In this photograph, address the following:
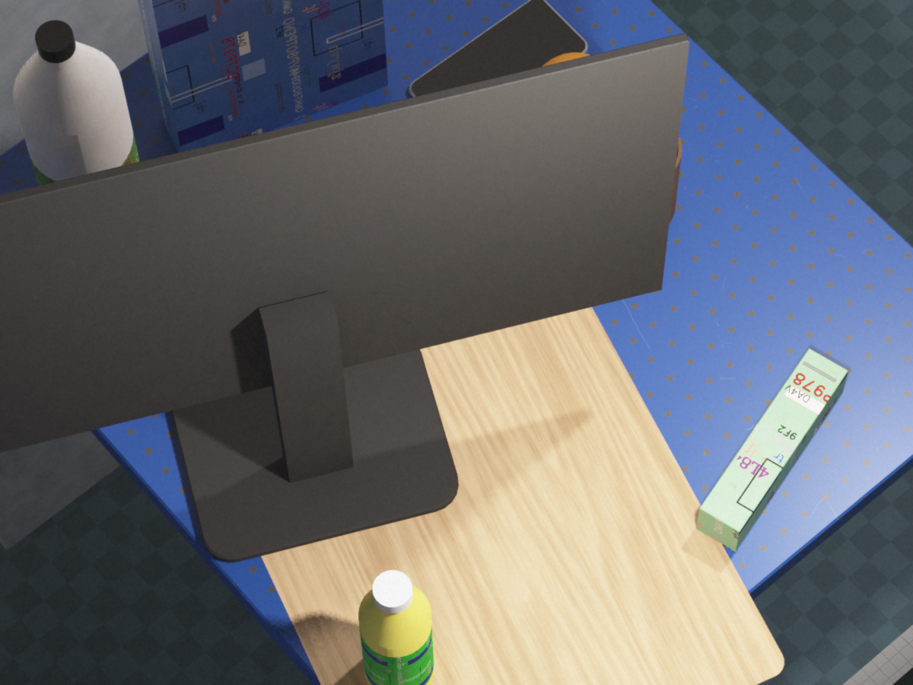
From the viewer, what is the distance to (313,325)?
2.12m

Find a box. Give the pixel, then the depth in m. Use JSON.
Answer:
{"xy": [771, 450], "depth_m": 2.329}

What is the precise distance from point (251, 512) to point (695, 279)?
0.44m

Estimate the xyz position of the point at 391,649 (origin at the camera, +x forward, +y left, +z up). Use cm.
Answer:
(217.0, 5.0, -23.7)

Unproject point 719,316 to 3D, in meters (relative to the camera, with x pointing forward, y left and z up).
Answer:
(2.436, -0.227, 0.023)

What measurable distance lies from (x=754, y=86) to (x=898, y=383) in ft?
4.00

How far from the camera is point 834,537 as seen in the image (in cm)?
328.8

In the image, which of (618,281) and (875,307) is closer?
(618,281)

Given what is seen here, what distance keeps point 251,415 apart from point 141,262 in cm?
38.6

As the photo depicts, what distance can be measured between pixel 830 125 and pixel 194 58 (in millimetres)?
1355

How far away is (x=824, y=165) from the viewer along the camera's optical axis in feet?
8.21

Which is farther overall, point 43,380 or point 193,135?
point 193,135

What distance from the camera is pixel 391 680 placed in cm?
223.1

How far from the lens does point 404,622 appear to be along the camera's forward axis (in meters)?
2.15

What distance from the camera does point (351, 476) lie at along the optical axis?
2.36 m

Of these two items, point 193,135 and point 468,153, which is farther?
point 193,135

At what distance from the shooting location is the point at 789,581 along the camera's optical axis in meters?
3.26

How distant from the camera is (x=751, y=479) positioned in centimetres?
231.8
